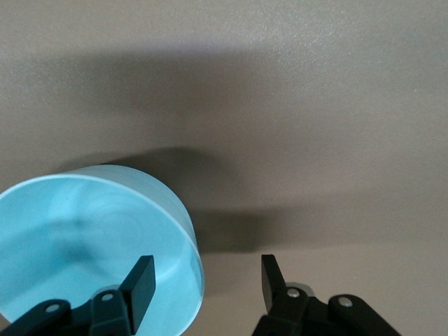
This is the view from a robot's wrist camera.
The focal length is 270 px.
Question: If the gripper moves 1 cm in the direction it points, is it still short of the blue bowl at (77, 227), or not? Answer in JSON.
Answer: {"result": true}

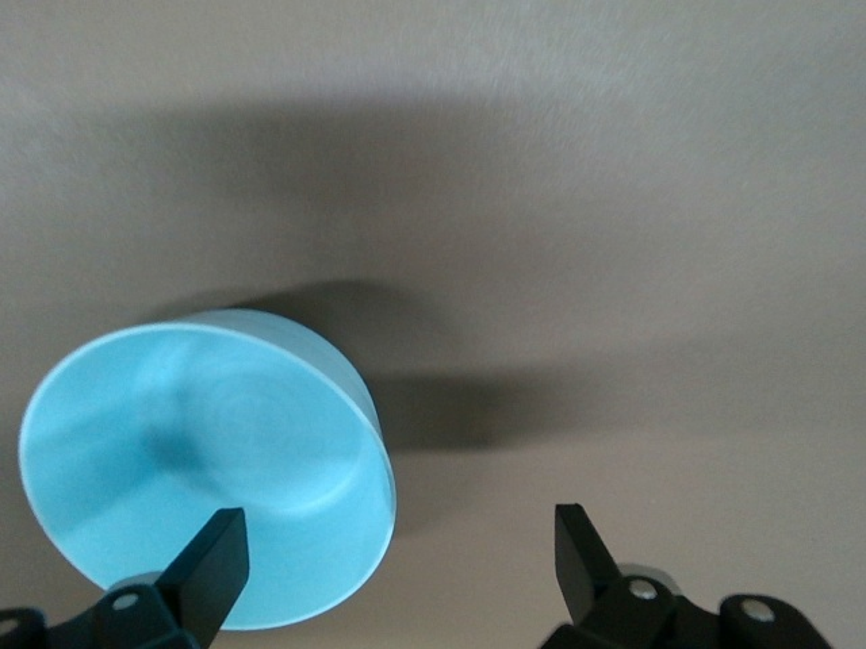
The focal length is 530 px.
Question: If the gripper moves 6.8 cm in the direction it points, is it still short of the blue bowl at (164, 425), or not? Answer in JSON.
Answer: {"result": false}

